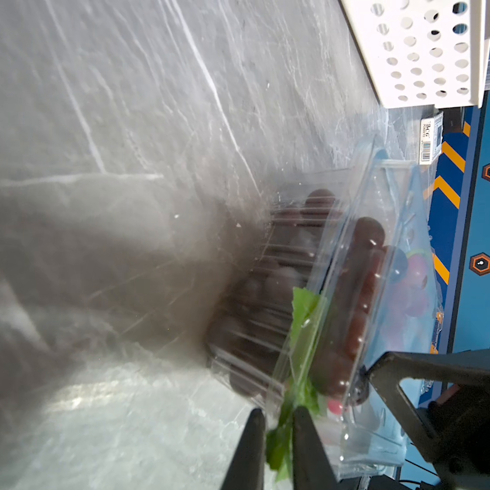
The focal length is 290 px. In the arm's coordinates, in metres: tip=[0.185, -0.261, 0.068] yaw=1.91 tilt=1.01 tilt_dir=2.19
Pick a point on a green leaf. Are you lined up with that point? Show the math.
Green leaf: pixel (304, 307)
Where the gripper would land if lowered vertically: (280, 423)
Error right in the image: about 0.024 m
Error up in the image: about 0.029 m
Image right, in the arm's axes = (cos(yaw), sin(yaw)) = (cos(1.91), sin(1.91)) = (-0.333, 0.943)
Image up, in the arm's axes = (-sin(yaw), cos(yaw)) = (-0.943, -0.333)
Move = error right * image right + error up * image up = 0.024 * (-0.333, 0.943) + 0.029 * (-0.943, -0.333) = (-0.035, 0.013) m
New position = tip + move = (0.185, -0.261) + (-0.035, 0.013) = (0.150, -0.248) m
Distance to move = sqrt((-0.035)^2 + 0.013^2) = 0.037 m
Lined up (within 0.02 m)? 0.037 >= 0.02, so no
